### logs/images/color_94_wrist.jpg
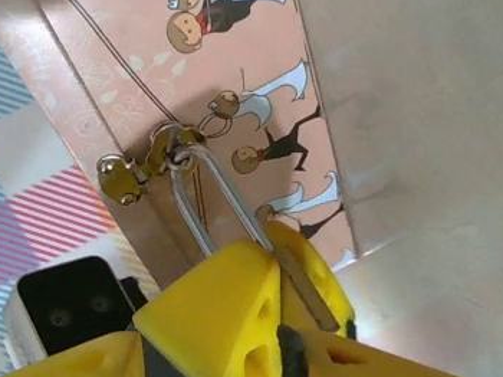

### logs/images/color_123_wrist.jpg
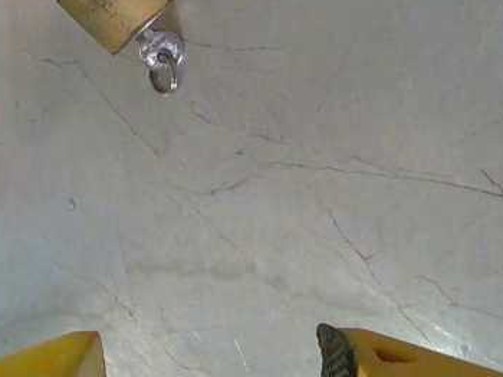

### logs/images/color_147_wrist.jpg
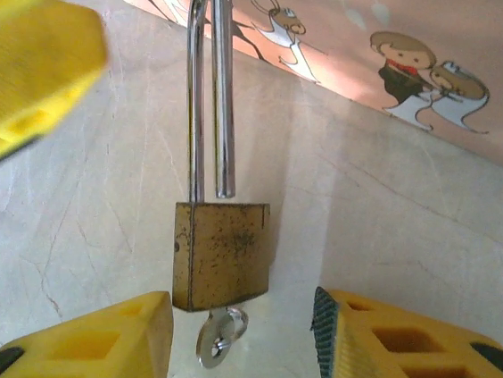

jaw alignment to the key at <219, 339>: Left by 0.7 cm, down by 1.1 cm
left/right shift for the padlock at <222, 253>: Left by 0.6 cm
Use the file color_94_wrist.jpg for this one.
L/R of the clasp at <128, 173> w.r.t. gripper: Left
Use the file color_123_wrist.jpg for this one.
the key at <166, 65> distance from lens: 19.6 cm
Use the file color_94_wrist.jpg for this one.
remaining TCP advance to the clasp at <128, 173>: 9.6 cm
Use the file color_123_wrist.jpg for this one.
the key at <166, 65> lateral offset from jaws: Left by 1.5 cm
